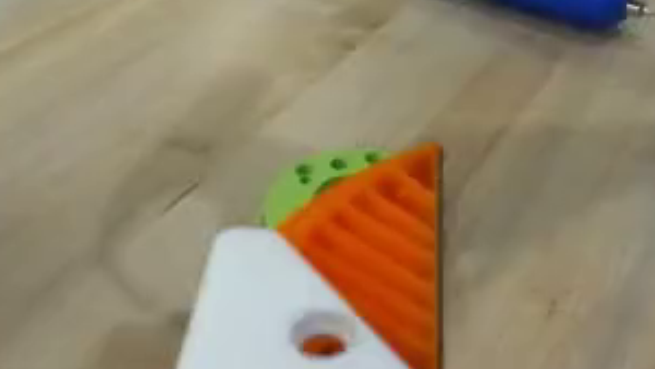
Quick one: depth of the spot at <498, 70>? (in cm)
53.7 centimetres
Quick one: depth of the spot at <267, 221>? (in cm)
41.1 centimetres
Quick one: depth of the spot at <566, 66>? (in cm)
53.3 centimetres
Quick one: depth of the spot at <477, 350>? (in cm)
35.6 centimetres
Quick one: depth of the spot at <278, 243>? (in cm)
15.5 centimetres
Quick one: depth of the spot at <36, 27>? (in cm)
63.4 centimetres
